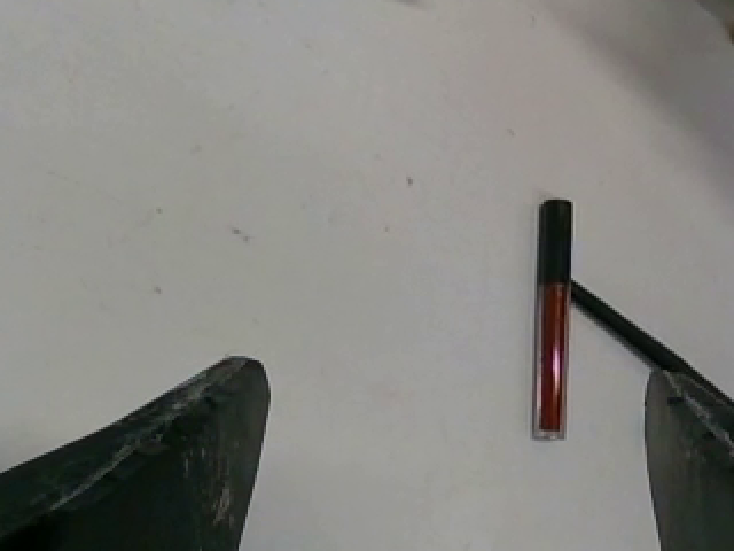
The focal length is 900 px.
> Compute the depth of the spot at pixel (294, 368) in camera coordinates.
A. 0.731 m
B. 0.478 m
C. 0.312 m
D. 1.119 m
C
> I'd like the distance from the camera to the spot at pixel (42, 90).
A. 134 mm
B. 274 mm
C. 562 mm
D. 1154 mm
B
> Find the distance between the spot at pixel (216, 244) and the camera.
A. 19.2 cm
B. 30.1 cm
B
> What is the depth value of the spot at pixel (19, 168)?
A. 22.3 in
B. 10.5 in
B
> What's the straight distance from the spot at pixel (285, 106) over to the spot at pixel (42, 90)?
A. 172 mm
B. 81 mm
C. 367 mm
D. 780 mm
B
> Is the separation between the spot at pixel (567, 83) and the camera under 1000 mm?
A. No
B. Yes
B
